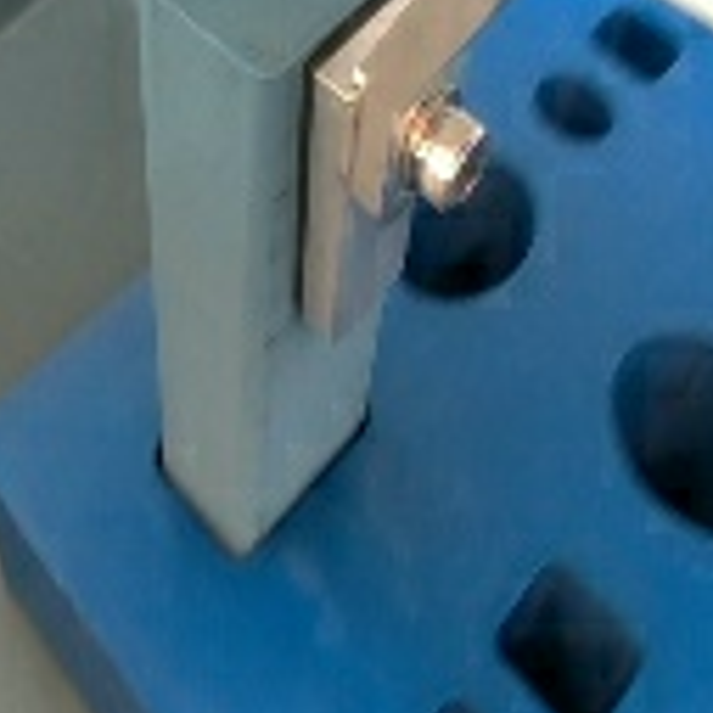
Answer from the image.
Query: Could you estimate how much farther the point at (648,541) is from the camera than the point at (261,70) (m)? No need to be exact. Reply in plain English.
Result: 0.08 metres behind.
Query: Can you tell me which is farther away, the point at (210,682) or the point at (143,378)? Reply in plain English.
Result: Probably the point at (143,378).
Query: Which of the point at (8,216) and the point at (502,597) is at the greater distance from the camera? Reply in plain English.
Result: The point at (8,216) is the farther one.
Query: Camera distance of the point at (451,356) (m)? No need to be exact. Reply in plain English.
Result: Estimated at 0.20 metres.
